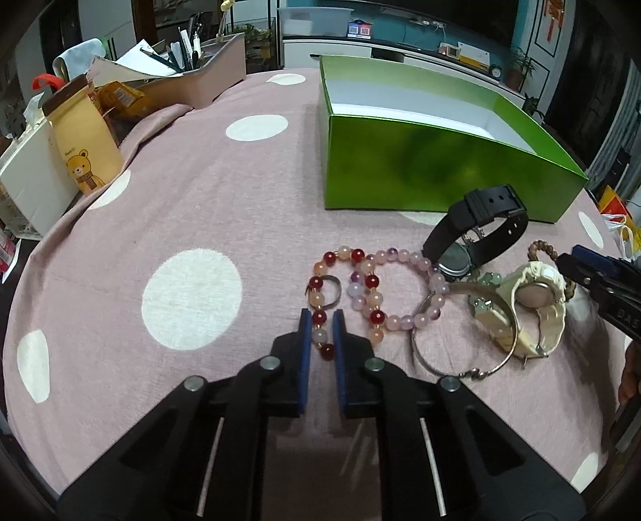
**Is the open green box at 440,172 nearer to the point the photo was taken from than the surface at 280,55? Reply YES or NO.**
YES.

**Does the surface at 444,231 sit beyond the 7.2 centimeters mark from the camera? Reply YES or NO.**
YES.

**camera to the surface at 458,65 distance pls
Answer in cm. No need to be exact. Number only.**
120

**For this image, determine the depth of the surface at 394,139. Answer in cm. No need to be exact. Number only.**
13

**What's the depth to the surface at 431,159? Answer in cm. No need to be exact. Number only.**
14

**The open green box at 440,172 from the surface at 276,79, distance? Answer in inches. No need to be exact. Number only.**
15

